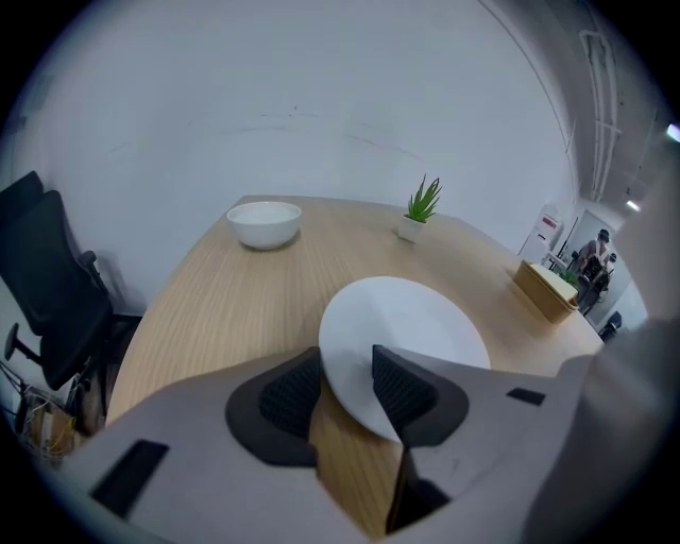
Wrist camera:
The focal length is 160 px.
<question>From this vantage point, how far off is pixel x=326, y=151? In millimeters, please. Answer in JSON.</question>
<answer>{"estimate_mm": 471}</answer>
<question>Is the separation between pixel x=334, y=223 and the camera under 200 mm? Answer in JSON.</question>
<answer>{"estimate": false}</answer>
<question>Give the depth of pixel x=487, y=249 relative to the camera. In millimeters, please. Answer in JSON.</question>
<answer>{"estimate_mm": 410}</answer>
<question>Can you tell me which is farther away, pixel x=462, y=282 or pixel x=250, y=285? Answer in JSON.</question>
<answer>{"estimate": "pixel x=462, y=282"}</answer>
<question>Give me the direct distance from pixel x=326, y=151 to pixel x=334, y=223. In millimeters, please. Answer in JSON.</question>
<answer>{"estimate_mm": 339}</answer>
<question>Would pixel x=304, y=290 be more than 400 mm from the camera in this shot? Answer in JSON.</question>
<answer>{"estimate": false}</answer>
<question>What depth does the camera see pixel x=294, y=288 at? In millimeters, please. Answer in JSON.</question>
<answer>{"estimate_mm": 163}</answer>
